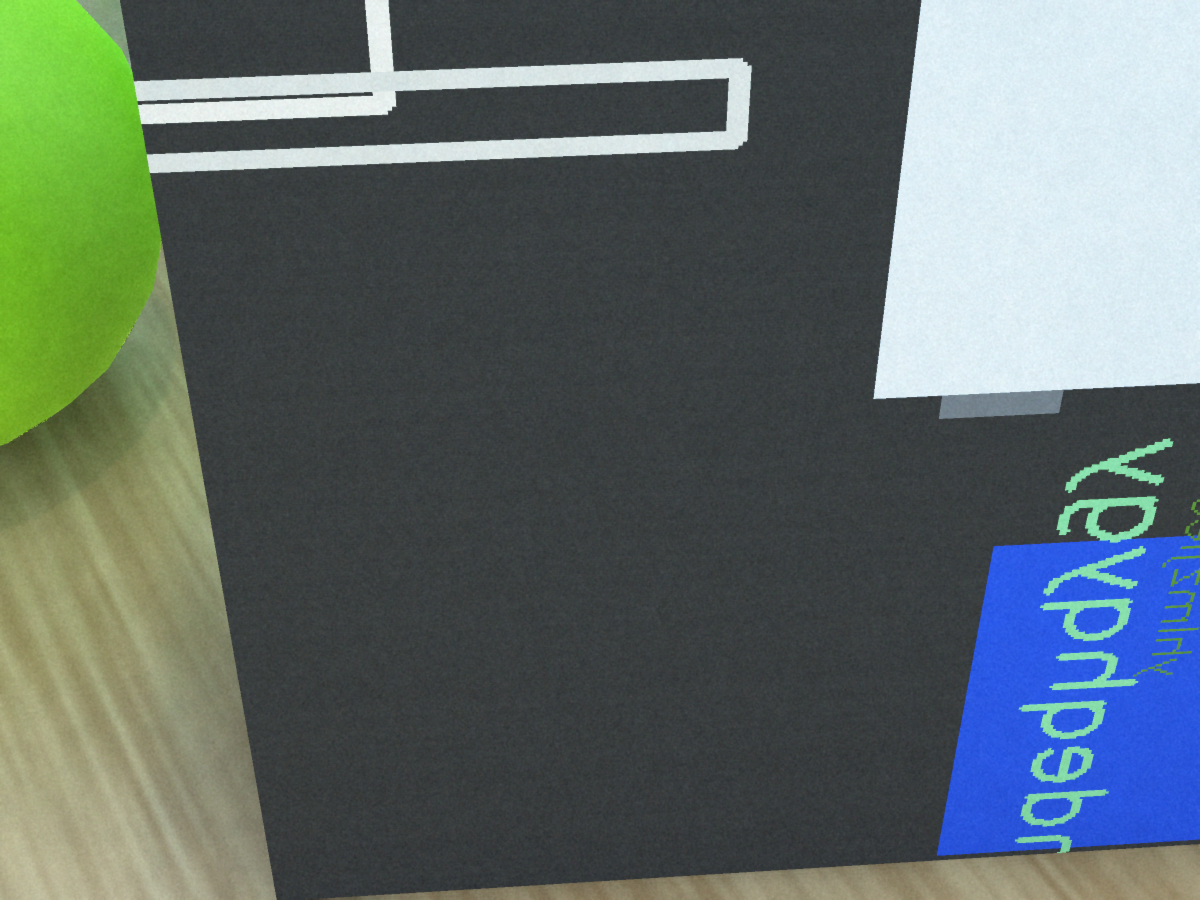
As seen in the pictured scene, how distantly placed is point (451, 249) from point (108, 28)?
8.55 inches

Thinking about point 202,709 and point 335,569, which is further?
point 202,709

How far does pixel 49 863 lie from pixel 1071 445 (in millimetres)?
133

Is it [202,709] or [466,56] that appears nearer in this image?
[466,56]

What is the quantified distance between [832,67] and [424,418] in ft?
0.170

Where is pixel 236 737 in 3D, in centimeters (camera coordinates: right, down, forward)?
(-4.7, 3.7, 26.1)

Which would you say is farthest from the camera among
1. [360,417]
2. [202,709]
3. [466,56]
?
[202,709]

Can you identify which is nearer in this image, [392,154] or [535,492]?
[392,154]

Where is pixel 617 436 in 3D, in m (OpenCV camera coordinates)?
(0.002, -0.001, 0.196)

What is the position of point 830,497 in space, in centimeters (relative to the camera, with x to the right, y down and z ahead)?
(2.3, 0.5, 20.4)

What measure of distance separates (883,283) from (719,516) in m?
0.032

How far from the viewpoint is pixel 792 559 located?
209 millimetres

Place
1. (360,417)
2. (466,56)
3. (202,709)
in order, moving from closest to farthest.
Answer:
(466,56) → (360,417) → (202,709)

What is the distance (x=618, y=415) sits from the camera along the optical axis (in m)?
0.194

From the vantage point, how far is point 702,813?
23.6cm

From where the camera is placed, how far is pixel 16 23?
267mm

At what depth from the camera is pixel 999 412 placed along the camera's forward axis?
19.8cm

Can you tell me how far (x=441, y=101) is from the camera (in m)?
0.170

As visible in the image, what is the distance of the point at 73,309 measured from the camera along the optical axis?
0.272m

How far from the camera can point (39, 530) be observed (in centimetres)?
29.0

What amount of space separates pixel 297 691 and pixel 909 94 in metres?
0.093

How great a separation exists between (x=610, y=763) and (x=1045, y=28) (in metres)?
0.100

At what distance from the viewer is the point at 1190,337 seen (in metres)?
0.193
